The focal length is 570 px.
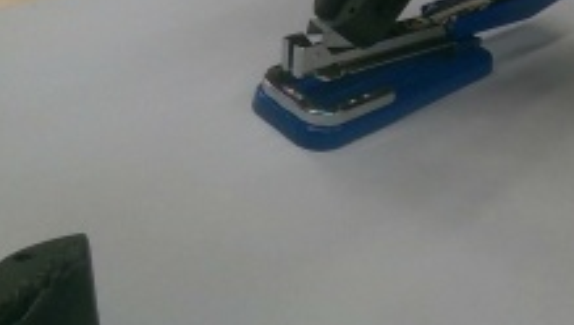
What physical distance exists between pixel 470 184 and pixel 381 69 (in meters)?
0.07

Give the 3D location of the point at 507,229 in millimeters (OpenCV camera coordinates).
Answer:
(86, 26, 219)

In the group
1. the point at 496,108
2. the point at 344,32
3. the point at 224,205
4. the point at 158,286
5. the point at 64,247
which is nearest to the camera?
the point at 64,247

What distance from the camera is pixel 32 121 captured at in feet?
0.89

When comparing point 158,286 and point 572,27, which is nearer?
point 158,286

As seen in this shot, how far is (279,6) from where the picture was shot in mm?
388

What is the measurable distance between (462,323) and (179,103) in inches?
6.82

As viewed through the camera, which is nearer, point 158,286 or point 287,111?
point 158,286

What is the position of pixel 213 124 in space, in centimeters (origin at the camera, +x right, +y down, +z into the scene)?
(-3.5, -1.7, 27.3)

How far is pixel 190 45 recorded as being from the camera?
1.108 ft

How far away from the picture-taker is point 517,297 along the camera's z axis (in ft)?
0.63

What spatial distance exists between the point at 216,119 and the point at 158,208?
0.07 m

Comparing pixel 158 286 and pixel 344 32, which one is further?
pixel 344 32

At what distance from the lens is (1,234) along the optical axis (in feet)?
0.69

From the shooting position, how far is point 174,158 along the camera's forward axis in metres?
0.25

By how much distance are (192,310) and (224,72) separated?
163 mm

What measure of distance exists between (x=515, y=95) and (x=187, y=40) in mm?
187

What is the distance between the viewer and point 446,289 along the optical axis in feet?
0.63

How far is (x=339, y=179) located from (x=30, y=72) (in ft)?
0.59

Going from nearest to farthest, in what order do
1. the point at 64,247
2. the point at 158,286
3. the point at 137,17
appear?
the point at 64,247, the point at 158,286, the point at 137,17

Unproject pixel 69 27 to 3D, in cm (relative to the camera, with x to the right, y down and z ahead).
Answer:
(-13.1, -8.1, 35.4)

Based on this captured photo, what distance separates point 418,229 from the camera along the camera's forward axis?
0.22m

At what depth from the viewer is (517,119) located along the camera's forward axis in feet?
0.93
